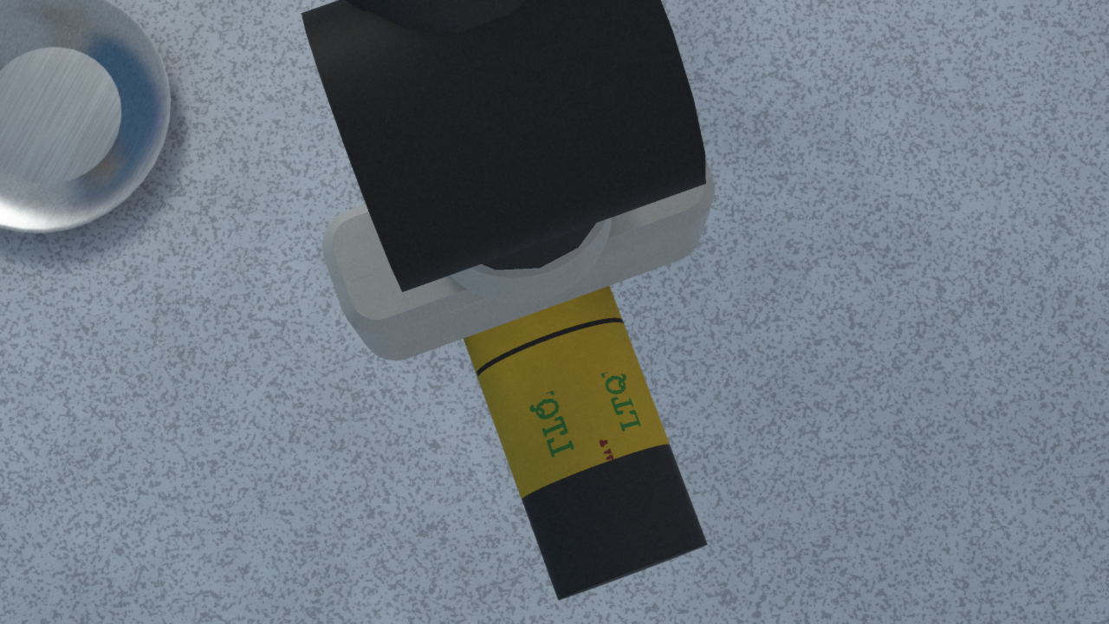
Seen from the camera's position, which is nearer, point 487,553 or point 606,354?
point 606,354

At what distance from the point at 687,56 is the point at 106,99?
0.354m

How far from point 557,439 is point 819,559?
404mm

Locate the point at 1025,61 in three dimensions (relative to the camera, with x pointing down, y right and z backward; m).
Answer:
(-0.152, 0.286, -1.018)

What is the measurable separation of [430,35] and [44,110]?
27.37 inches

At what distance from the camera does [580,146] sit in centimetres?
38.6

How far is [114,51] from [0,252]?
0.457ft

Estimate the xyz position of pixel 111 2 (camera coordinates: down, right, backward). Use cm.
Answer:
(-18.7, -26.8, -101.1)

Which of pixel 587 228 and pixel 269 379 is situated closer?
pixel 587 228

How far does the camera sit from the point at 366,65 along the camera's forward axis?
1.252 feet

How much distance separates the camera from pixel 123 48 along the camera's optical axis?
1.013 metres

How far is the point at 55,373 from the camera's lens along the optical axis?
995 mm

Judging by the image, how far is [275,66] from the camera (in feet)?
3.358

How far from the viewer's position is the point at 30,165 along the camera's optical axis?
1.011 meters

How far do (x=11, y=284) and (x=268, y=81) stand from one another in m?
0.196

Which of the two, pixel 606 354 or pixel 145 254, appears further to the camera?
pixel 145 254

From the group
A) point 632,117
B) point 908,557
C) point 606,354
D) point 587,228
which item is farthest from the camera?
point 908,557

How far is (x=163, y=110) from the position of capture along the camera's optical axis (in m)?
1.001

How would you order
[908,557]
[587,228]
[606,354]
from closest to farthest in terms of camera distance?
[587,228] → [606,354] → [908,557]

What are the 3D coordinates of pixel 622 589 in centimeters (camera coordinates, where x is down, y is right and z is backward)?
(16.1, 3.9, -97.1)

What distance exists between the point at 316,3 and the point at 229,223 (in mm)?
146

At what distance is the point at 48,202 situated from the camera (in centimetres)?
100.1

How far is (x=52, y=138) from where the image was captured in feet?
3.326
